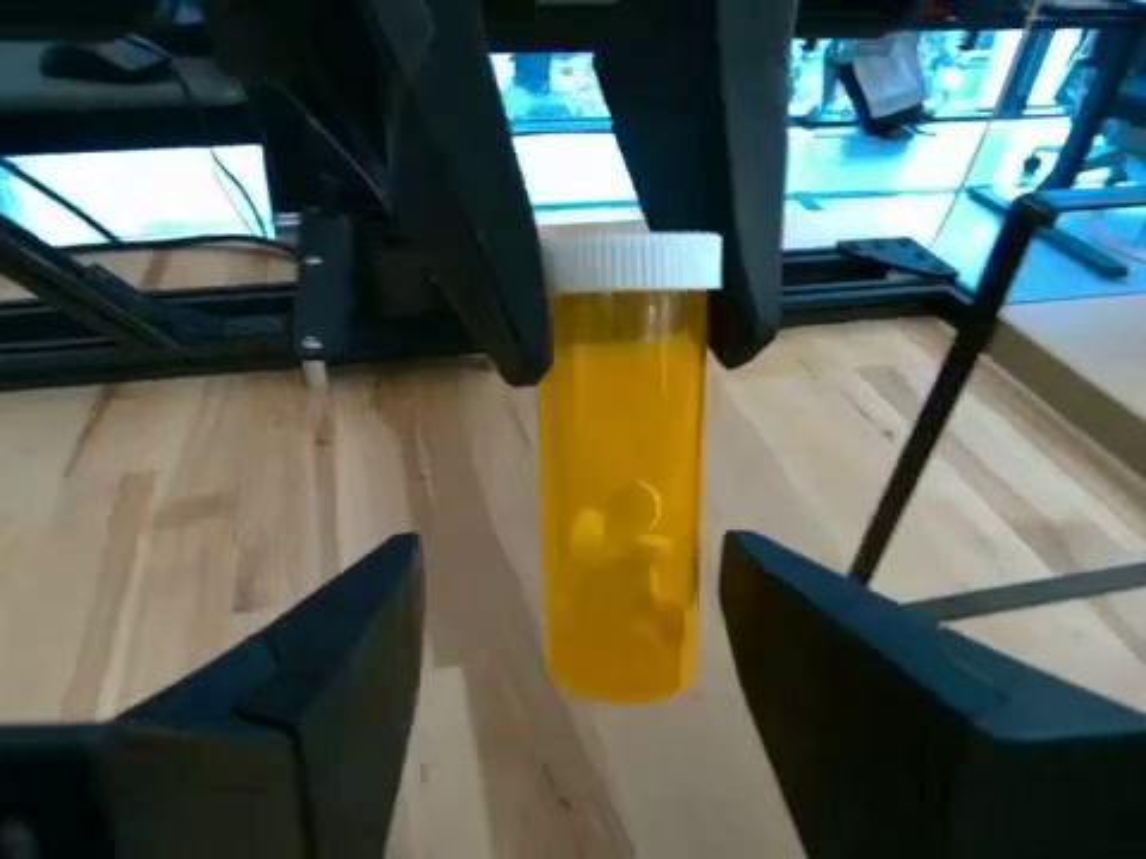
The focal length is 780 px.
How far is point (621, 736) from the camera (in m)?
0.274
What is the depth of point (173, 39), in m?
0.692
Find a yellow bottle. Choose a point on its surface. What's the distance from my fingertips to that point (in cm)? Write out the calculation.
Where the fingertips would meet: at (585, 563), depth ≈ 10.9 cm
Yellow bottle: at (629, 454), depth ≈ 9.7 cm
Ahead = object depth - fingertip depth = 9.7 - 10.9 = -1.2 cm
Right of the fingertips ≈ 0.4 cm
Down from the fingertips ≈ -1.6 cm
Straight-line distance = √(ahead² + right² + down²) = √((-1.2)² + 0.4² + (-1.6)²) = 2.0 cm
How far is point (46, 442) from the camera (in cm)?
39.3
